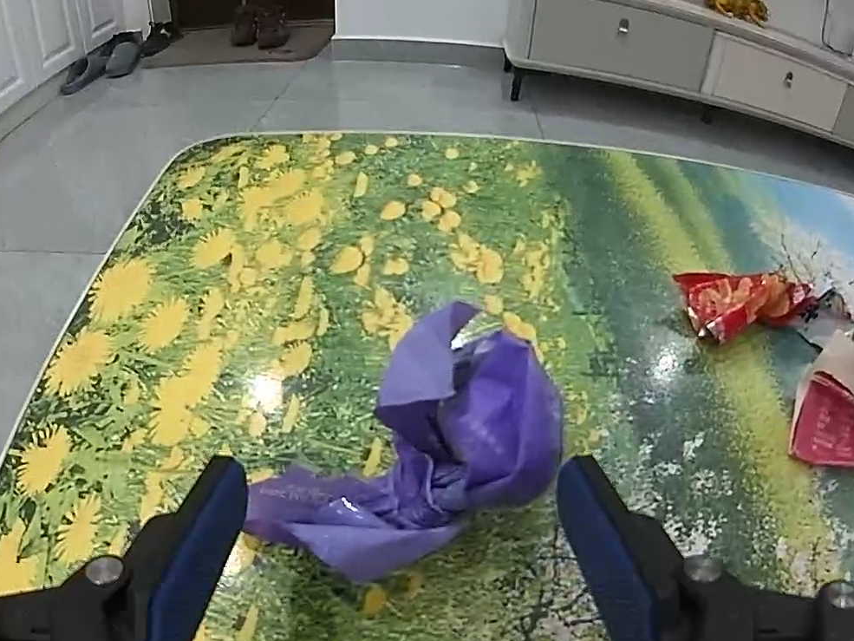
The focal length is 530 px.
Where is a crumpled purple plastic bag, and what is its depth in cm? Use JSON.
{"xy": [455, 440], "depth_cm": 11.1}
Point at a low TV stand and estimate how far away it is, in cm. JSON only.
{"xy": [698, 58], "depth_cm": 134.0}
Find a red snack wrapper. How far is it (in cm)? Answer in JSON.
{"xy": [741, 301], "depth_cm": 19.6}
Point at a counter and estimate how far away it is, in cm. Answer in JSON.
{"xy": [256, 223], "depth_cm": 25.5}
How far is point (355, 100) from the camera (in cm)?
150.4
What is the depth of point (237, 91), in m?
1.584
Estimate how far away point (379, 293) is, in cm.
22.1
